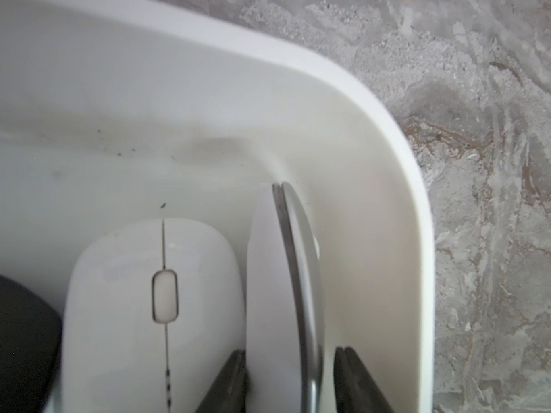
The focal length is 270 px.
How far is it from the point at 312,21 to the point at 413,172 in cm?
10.2

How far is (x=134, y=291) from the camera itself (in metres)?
0.086

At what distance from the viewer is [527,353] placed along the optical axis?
0.202m

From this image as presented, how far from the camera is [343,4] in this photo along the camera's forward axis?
0.457 ft

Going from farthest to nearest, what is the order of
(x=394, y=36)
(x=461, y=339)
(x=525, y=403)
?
(x=525, y=403), (x=461, y=339), (x=394, y=36)

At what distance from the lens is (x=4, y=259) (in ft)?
0.322

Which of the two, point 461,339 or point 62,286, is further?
point 461,339

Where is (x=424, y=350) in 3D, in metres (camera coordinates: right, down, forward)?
(0.043, 0.038, 0.075)

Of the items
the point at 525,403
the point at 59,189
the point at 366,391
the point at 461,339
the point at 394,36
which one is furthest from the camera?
the point at 525,403

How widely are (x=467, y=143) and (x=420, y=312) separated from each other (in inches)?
5.80

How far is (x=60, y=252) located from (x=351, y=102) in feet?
0.362

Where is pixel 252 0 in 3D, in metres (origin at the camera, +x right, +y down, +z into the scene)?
(-0.010, -0.088, 0.124)

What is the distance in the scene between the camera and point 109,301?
84mm

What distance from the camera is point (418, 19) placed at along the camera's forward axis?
0.156 meters

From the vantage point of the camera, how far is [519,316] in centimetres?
19.8

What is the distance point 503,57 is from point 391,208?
0.195 m

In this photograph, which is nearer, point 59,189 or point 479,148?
point 59,189

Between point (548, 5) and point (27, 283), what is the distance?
362 millimetres

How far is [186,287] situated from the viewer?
8.9cm

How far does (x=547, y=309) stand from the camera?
0.689 feet

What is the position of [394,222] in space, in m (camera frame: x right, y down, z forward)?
(0.035, 0.004, 0.078)

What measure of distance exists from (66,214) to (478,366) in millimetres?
255

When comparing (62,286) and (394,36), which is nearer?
(62,286)
